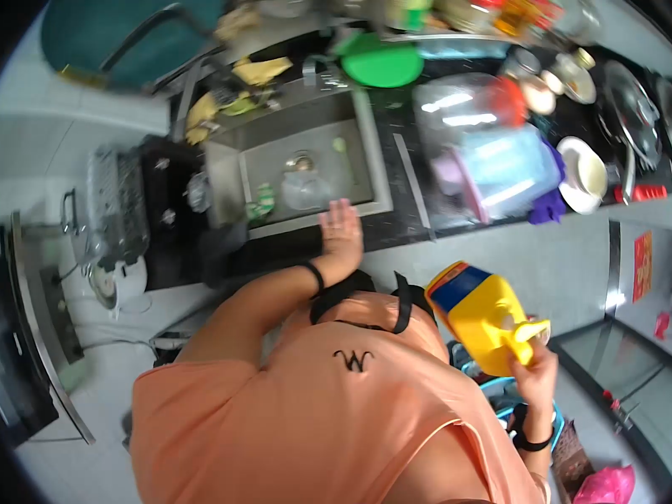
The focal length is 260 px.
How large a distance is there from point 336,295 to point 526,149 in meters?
0.54

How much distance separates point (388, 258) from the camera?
4.905 ft

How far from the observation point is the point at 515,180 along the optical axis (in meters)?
0.45

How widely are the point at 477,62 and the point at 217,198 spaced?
2.787 feet

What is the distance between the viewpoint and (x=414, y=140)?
0.55 m

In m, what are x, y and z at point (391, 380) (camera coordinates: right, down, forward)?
(0.045, 0.109, 0.195)

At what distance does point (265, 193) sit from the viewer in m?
0.79

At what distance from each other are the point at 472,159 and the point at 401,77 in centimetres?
23.9

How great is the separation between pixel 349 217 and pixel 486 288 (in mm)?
341

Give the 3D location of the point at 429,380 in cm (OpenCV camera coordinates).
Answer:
(9.7, 13.6, 23.5)

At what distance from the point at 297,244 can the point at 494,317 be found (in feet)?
1.56

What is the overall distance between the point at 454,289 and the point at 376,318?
0.16m

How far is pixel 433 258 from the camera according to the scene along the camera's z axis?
131.2 cm

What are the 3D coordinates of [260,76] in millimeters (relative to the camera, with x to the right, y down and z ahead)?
(-187, -416, 492)

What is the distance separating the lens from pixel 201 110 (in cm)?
62.2

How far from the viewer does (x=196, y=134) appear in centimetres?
63.0

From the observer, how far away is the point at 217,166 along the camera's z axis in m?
0.70

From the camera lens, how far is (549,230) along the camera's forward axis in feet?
3.81
